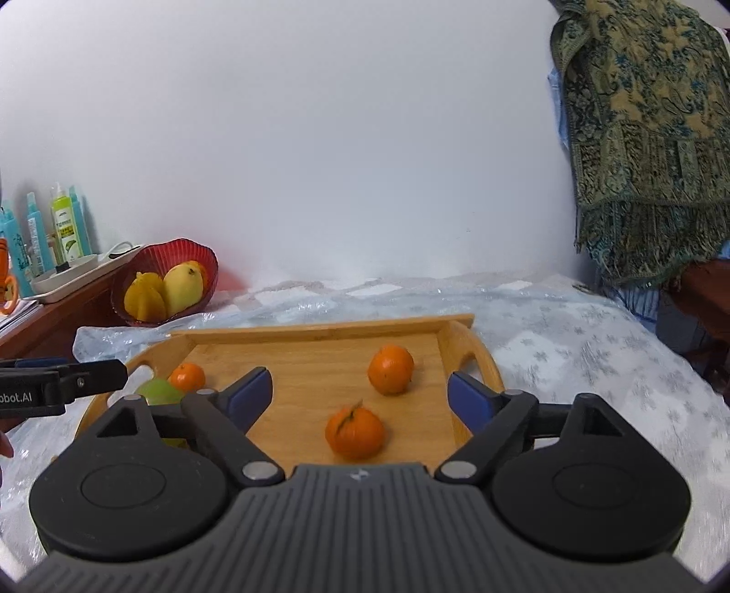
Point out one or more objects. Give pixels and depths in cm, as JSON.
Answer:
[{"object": "stem", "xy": [349, 417], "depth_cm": 21.6}, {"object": "rounder orange", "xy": [391, 368], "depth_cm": 26.7}]

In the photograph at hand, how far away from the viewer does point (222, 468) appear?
0.06 m

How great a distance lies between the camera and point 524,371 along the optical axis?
0.957 ft

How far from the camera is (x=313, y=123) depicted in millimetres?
573

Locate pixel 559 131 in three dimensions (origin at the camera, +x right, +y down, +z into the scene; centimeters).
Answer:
(38.4, -31.3, 52.8)

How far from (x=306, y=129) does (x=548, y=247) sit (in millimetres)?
532

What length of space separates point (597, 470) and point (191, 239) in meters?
0.77

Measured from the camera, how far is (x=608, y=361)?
283mm

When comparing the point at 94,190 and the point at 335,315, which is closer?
the point at 335,315

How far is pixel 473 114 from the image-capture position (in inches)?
21.33

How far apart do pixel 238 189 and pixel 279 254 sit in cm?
15.9

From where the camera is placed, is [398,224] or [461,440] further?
[398,224]

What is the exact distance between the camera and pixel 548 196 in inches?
22.95

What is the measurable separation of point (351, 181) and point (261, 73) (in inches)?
11.32

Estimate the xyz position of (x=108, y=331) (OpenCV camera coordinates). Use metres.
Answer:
(-0.388, 0.061, 0.413)

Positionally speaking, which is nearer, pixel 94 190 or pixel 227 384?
pixel 227 384

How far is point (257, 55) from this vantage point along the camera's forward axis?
0.52m

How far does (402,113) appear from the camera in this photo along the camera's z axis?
21.86 inches
